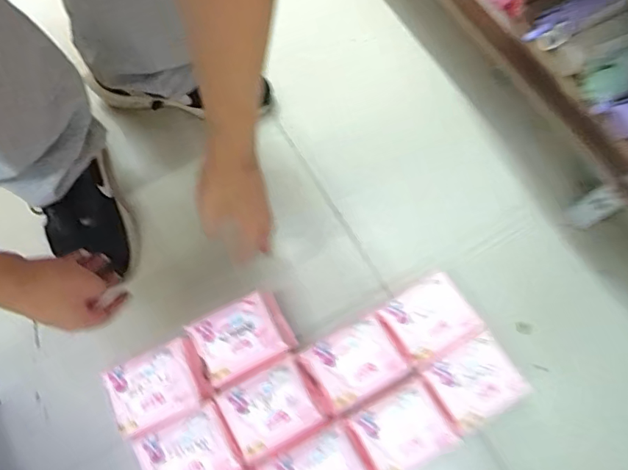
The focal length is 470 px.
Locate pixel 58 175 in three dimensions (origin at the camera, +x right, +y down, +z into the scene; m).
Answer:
(-0.316, -0.074, 0.582)

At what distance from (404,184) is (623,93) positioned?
31.0 centimetres

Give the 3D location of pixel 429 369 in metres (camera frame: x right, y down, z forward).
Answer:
(0.136, 0.160, 0.557)

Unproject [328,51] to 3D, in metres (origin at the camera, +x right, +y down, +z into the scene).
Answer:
(0.025, -0.325, 0.832)

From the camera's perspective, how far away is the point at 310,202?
28.04 inches

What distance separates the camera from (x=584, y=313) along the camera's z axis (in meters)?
0.657

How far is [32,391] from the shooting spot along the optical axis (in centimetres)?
62.6

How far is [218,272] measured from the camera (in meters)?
0.748

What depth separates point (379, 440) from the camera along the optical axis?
0.524 meters

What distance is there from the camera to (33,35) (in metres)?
0.495

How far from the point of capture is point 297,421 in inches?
20.98

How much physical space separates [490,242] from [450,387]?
10.12 inches

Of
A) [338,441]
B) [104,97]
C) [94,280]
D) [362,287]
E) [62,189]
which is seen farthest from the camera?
[104,97]

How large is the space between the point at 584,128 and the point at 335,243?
1.167 feet

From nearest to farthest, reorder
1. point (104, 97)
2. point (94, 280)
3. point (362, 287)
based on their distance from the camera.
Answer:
point (94, 280) < point (362, 287) < point (104, 97)

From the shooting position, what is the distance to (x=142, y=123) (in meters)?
0.767

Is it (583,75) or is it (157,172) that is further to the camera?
(157,172)

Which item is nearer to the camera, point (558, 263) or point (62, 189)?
point (62, 189)

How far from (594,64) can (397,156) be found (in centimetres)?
29.5

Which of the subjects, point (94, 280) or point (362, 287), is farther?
point (362, 287)

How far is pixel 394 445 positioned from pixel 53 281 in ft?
1.267

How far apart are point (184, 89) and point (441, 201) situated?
43.1 centimetres

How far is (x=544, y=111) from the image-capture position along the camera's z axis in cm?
60.8
